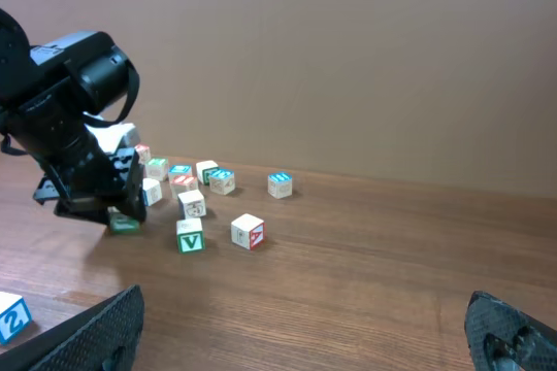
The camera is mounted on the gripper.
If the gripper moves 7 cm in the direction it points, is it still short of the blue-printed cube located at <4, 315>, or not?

yes

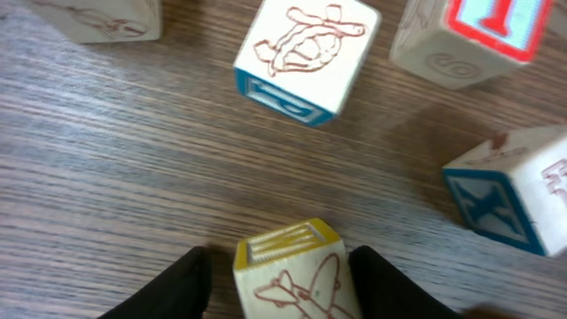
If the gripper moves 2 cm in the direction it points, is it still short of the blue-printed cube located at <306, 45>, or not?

no

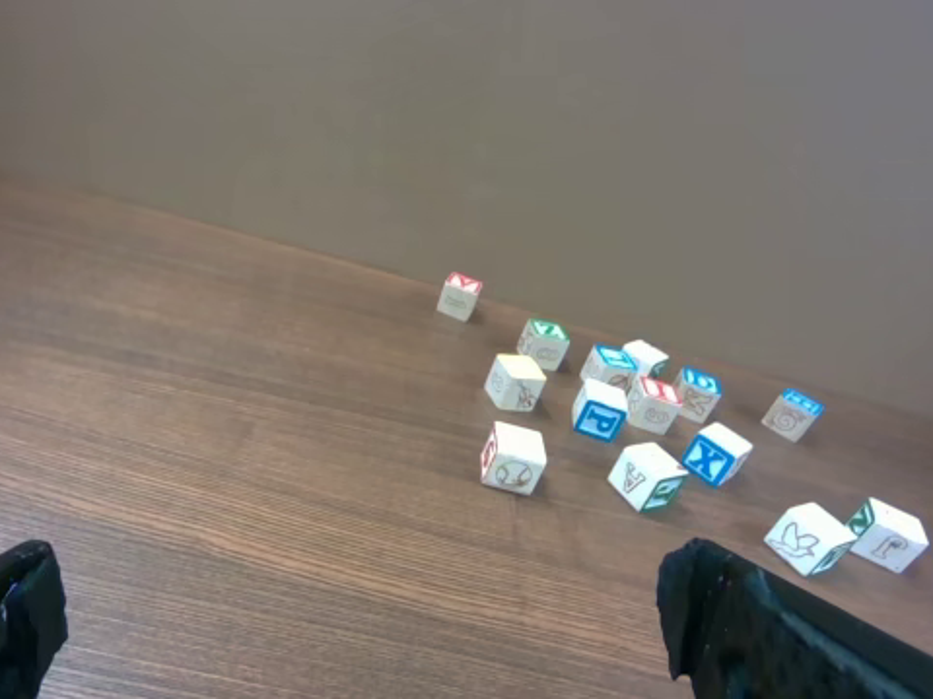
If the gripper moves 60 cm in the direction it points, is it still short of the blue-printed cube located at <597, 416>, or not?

no

